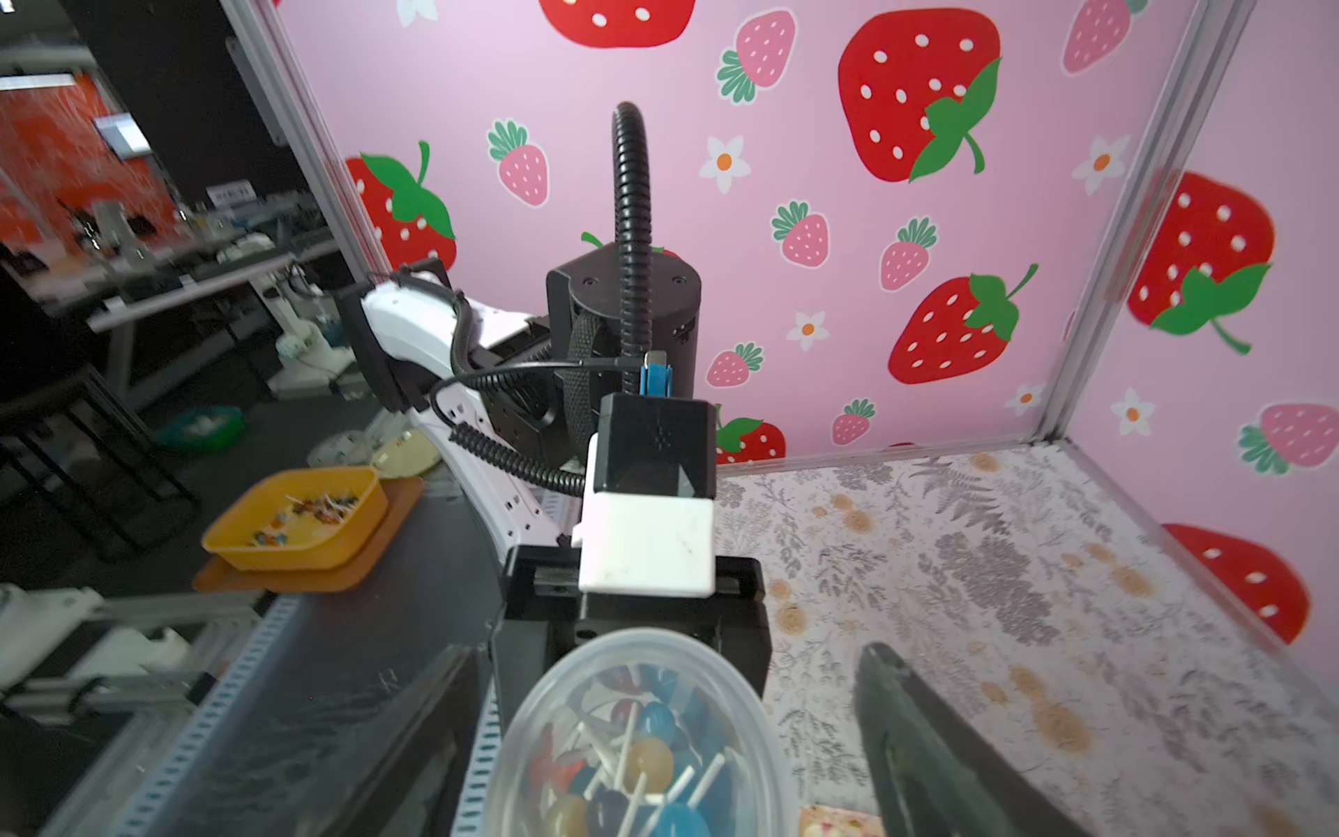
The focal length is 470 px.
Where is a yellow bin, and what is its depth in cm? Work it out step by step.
Position in the image: (323, 545)
Edges: (213, 524), (384, 516)
Apparent size = √((384 − 213)² + (524 − 516)²) = 171 px
True size ≈ 26.3 cm
Depth = focal length × true size / apparent size = 470 × 26.3 / 171 = 72.3 cm
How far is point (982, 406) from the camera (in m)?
0.790
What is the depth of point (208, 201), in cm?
64.3
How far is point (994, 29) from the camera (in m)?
0.518
